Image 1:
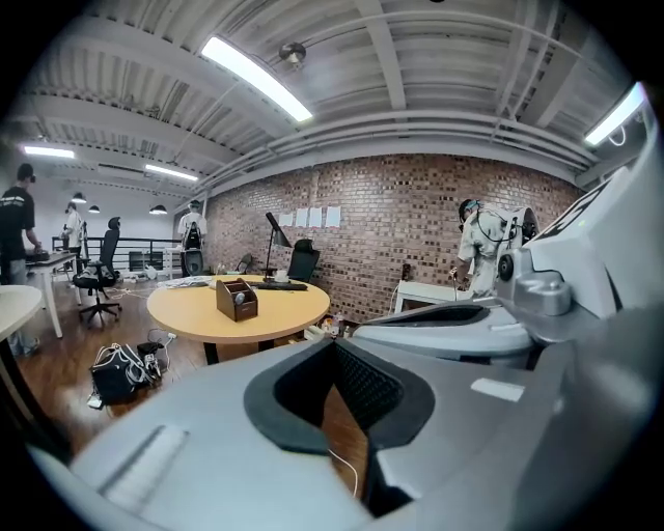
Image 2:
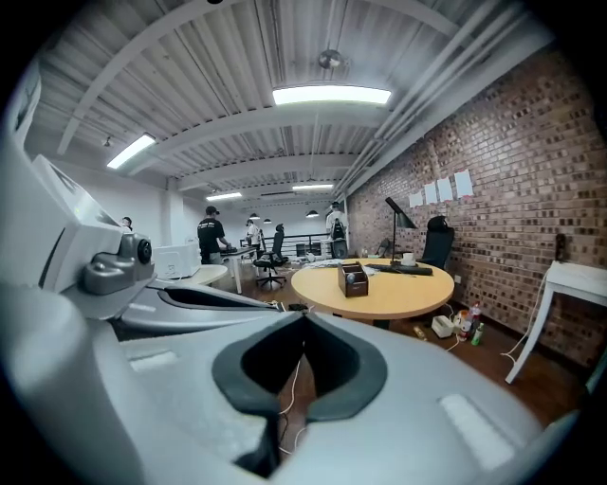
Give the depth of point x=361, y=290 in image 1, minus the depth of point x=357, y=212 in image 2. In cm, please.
-263.0 centimeters

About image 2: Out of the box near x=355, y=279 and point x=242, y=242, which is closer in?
the box near x=355, y=279

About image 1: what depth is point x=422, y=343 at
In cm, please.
about 7.9 centimeters

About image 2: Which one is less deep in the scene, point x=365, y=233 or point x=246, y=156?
point x=246, y=156

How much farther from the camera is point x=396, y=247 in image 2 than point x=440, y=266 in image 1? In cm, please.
102.0 centimeters

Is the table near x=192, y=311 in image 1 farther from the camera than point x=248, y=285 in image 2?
no

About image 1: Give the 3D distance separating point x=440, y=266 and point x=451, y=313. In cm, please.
about 194.1 centimeters

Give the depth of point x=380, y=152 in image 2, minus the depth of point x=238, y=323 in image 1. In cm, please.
229.4 centimeters

